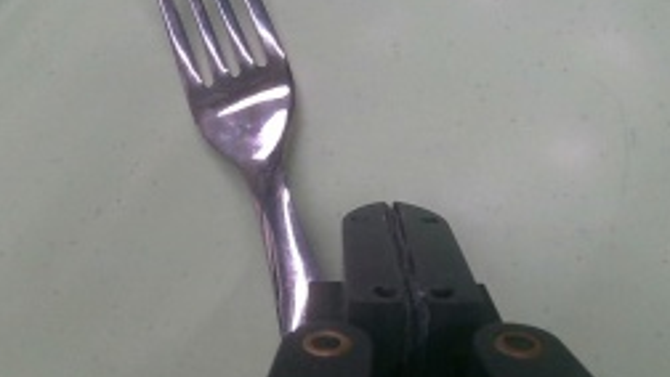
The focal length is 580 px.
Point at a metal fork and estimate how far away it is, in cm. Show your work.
Pixel: (237, 80)
Edges: (194, 122), (293, 91)
Apparent size = sqrt((293 - 194)^2 + (122 - 91)^2) = 104 px
True size ≈ 2.4 cm
Depth = focal length * true size / apparent size = 580 * 2.4 / 104 = 13.4 cm
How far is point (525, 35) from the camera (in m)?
0.127
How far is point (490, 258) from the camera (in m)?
0.116
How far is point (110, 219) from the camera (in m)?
0.128
